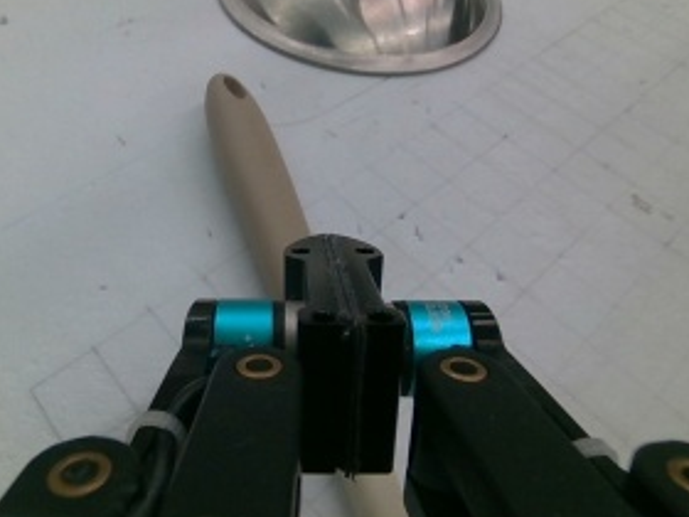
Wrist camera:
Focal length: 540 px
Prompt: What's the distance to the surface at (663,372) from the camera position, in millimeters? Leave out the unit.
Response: 177

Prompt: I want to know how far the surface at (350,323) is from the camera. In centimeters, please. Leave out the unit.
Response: 7.3

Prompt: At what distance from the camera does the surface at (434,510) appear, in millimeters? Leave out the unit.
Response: 68

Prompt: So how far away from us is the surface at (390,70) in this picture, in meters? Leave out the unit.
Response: 0.243

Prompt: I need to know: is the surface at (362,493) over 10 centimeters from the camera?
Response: yes

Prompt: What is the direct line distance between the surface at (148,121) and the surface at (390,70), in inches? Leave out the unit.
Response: 4.3

